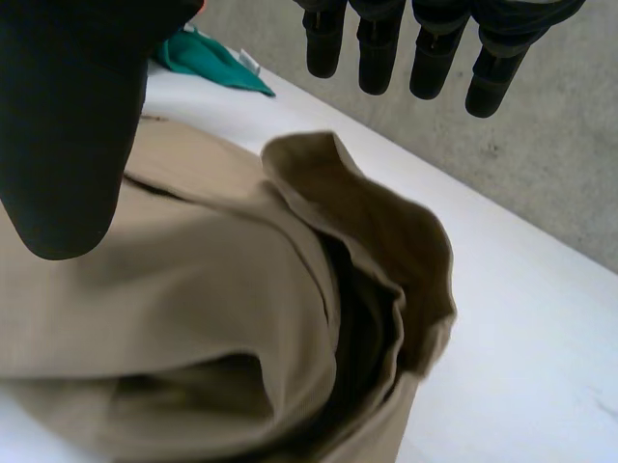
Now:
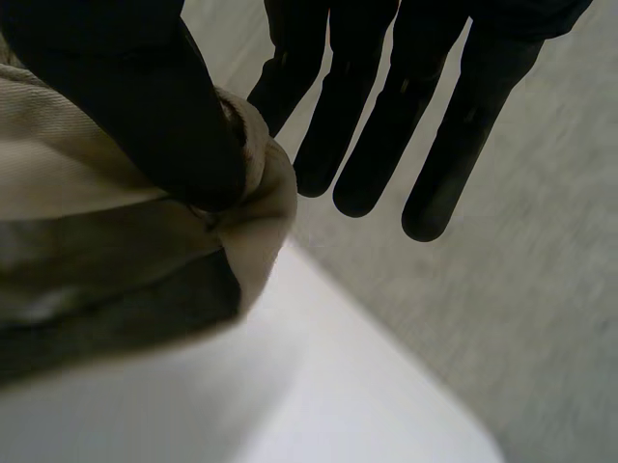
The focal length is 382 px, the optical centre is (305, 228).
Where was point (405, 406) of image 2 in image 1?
out of view
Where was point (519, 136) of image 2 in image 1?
out of view
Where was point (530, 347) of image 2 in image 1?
out of view
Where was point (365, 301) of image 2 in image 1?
[572, 238]
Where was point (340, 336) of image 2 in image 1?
[565, 271]
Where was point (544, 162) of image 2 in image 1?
out of view
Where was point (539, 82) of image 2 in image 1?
out of view
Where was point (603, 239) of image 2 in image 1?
out of view
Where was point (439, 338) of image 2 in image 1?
out of view
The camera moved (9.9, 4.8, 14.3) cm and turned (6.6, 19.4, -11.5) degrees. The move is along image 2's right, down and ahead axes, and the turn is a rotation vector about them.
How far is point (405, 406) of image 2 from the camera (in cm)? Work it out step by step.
In image 1: out of view, so can't triangulate
Depth by eye ≈ 40.8 cm
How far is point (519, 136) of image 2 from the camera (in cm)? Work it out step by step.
In image 1: out of view, so can't triangulate
Depth by eye ≈ 48.0 cm
